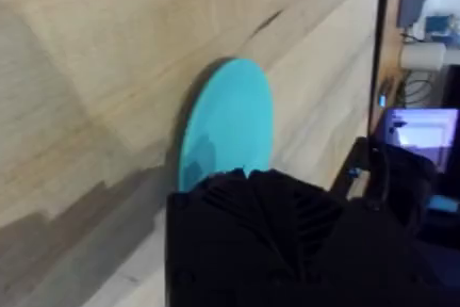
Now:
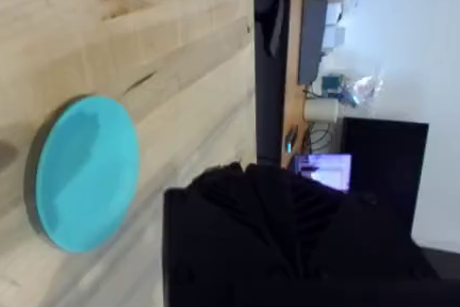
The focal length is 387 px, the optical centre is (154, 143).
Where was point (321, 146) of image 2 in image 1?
[418, 98]
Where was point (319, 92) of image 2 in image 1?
[422, 35]
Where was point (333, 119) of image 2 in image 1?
[437, 68]
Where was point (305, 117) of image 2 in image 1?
[401, 66]
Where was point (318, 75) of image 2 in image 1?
[422, 15]
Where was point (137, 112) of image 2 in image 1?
[263, 61]
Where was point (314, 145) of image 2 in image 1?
[410, 97]
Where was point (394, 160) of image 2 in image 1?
out of view
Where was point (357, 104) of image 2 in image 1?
out of view
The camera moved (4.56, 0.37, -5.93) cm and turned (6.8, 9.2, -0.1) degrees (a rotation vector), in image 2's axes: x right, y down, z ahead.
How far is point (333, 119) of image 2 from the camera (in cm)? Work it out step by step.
Match in image 1: (437, 68)
Lens distortion: small
With the camera's turn undone = (437, 68) rotated by (-6.8, -9.2, 0.1) degrees = (348, 120)
Disparity in x = 348 - 333 = 15 px
Pixels from centre = 348 - 154 = 194 px
Depth = (focal length * move right - pixels from centre * move ahead) / disparity = (387 * 4.56 - 194 * (-5.93)) / 15 = (1764.72 - (-1150.42)) / 15 = 2915.14 / 15 = 194.3 cm
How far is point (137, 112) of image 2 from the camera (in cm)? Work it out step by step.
Match in image 1: (263, 61)
Lens distortion: small
With the camera's turn undone = (263, 61) rotated by (-6.8, -9.2, 0.1) degrees = (197, 110)
Disparity in x = 197 - 137 = 60 px
Pixels from centre = 197 - 154 = 43 px
Depth = (focal length * move right - pixels from centre * move ahead) / disparity = (387 * 4.56 - 43 * (-5.93)) / 60 = (1764.72 - (-254.99)) / 60 = 2019.71 / 60 = 33.7 cm
